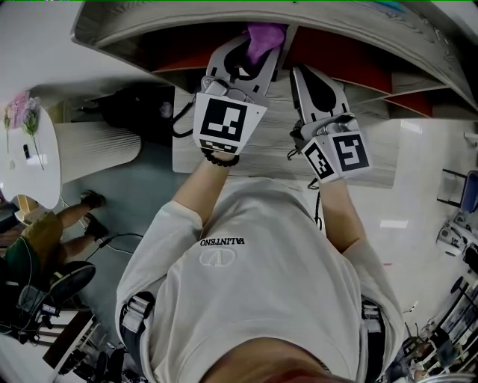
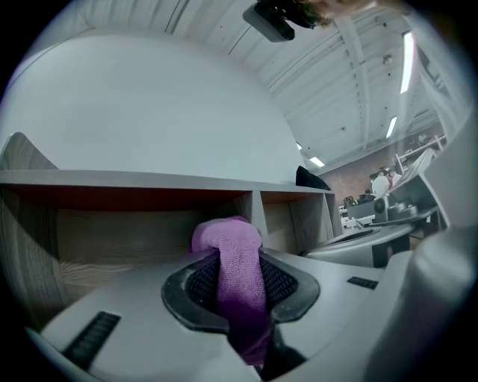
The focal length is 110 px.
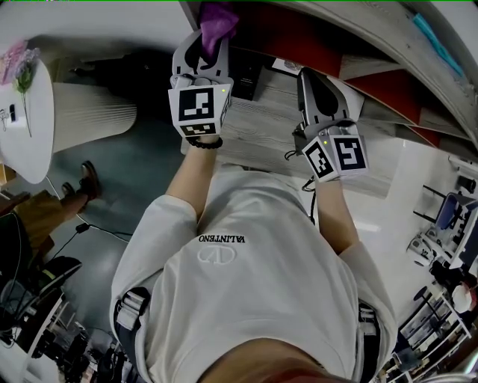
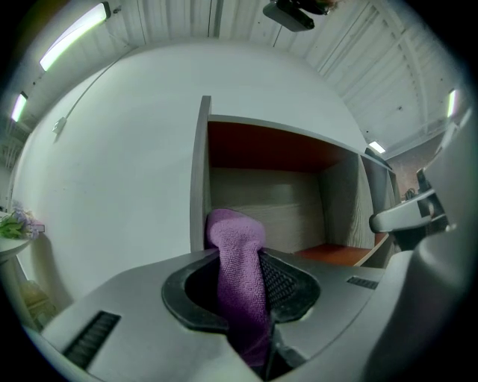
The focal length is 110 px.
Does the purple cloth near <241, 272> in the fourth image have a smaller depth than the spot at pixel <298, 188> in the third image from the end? Yes
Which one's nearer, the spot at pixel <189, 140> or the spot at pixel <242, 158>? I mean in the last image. The spot at pixel <242, 158>
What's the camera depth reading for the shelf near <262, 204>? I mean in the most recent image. About 245 mm
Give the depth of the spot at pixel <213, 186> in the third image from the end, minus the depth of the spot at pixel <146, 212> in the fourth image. -109 mm
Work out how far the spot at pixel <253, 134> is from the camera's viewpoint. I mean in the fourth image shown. About 141 mm
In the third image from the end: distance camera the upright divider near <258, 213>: About 119 mm
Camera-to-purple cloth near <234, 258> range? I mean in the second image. About 81 mm
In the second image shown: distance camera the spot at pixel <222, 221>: About 105 mm
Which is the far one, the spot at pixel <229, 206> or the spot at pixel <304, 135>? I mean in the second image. The spot at pixel <304, 135>
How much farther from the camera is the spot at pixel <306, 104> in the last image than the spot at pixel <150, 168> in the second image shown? 211 mm
